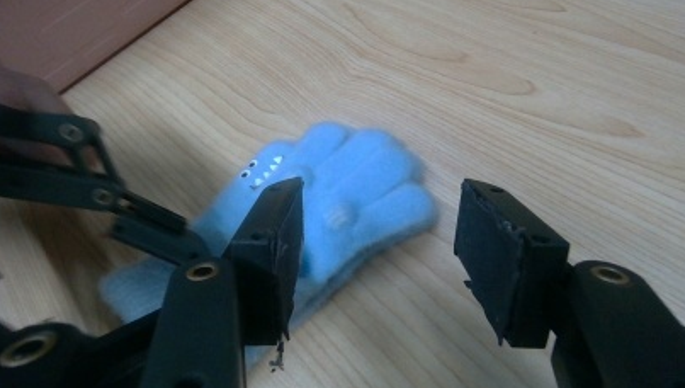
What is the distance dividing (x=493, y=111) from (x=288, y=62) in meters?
0.13

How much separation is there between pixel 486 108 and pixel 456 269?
87 millimetres

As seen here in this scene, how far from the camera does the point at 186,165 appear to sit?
20.8 centimetres

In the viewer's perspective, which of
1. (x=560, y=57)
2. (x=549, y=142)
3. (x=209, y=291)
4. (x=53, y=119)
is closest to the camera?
(x=209, y=291)

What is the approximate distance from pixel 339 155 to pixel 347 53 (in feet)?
0.29

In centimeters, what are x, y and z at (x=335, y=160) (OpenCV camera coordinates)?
(-0.3, -1.5, 16.9)

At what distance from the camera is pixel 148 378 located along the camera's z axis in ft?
0.16

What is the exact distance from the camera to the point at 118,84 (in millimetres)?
255

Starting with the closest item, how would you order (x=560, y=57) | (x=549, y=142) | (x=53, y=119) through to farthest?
(x=53, y=119), (x=549, y=142), (x=560, y=57)

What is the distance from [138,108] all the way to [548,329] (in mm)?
254

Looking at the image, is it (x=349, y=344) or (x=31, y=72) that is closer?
(x=349, y=344)

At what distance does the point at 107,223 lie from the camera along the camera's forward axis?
198 millimetres

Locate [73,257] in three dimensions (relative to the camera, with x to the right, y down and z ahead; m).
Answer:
(-0.141, 0.033, 0.192)

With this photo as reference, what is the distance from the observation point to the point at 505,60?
20.0cm

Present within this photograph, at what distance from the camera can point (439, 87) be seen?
0.20 metres

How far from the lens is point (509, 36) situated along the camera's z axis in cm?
20.8

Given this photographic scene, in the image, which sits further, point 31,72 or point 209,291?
point 31,72

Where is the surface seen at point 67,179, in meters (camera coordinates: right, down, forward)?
(-0.073, -0.004, 0.098)

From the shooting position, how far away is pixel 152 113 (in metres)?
0.23

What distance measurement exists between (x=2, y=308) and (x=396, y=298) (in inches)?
7.78

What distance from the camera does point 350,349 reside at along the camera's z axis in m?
0.15

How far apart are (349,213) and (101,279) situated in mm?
131

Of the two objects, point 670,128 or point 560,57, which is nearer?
point 670,128
